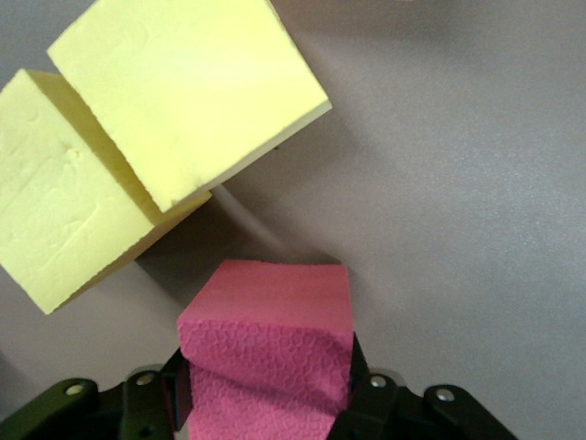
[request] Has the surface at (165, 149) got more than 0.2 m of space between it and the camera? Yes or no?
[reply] no
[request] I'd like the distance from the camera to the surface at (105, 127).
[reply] About 11 cm.
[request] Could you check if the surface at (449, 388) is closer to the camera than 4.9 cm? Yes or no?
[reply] no
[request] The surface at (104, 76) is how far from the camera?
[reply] 10 cm.
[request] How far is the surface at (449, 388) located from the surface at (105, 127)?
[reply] That's roughly 13 cm.
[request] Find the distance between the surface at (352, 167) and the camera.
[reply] 16 cm, roughly.
